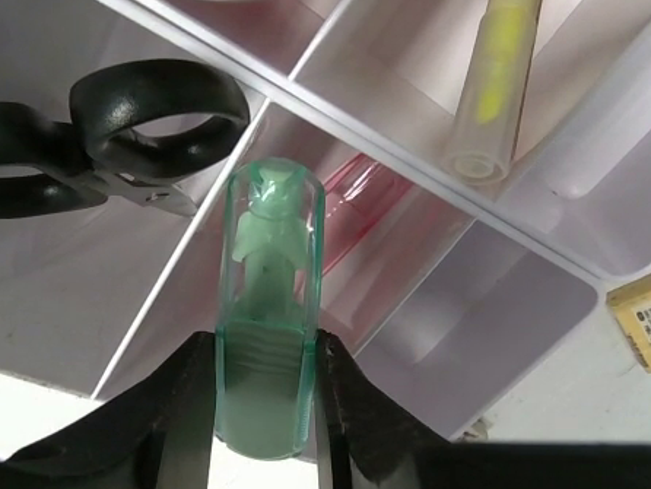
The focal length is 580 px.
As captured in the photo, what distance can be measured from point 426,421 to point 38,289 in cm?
13.5

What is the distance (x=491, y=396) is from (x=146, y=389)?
11.3cm

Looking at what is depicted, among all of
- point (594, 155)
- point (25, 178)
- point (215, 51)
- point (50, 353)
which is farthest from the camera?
point (594, 155)

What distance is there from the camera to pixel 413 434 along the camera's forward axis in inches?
3.21

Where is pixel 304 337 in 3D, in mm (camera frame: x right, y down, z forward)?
(-5, 22, 135)

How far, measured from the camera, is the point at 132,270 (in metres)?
0.192

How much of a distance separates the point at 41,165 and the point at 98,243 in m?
0.099

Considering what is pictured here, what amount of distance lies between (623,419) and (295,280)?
0.608 ft

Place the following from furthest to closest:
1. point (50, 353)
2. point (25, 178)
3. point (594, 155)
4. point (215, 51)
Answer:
point (594, 155) > point (50, 353) > point (25, 178) > point (215, 51)

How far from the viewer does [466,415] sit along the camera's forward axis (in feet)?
0.589

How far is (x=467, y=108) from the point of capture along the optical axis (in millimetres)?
127

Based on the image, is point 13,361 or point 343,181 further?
point 343,181

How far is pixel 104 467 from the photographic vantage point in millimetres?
60

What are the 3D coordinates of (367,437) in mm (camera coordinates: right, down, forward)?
(6, 27, 80)

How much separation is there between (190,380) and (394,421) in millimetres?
40

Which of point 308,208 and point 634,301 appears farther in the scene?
point 634,301

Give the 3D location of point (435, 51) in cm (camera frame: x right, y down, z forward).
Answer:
(3.8, -6.6, 20.4)

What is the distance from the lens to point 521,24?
0.426 feet

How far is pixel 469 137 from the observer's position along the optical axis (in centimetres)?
12.6

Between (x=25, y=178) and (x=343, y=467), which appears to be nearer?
(x=343, y=467)

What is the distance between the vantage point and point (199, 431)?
0.111 m

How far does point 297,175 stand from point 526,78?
54mm

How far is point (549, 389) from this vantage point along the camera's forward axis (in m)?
0.245
